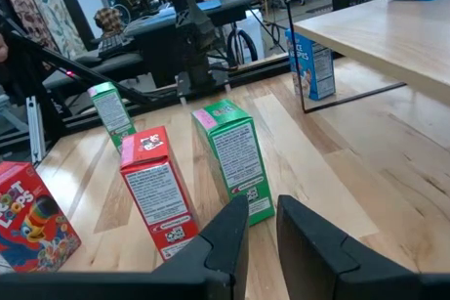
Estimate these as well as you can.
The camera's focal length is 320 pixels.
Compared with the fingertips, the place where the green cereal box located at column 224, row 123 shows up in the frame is higher.
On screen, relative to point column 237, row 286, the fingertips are higher.
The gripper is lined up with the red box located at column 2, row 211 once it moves 23.3 cm left and 10.0 cm down.
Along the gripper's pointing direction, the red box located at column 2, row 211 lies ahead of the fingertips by 16.7 cm.
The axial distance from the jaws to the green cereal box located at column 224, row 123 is 18.4 cm.
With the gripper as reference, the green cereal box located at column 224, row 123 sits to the left.
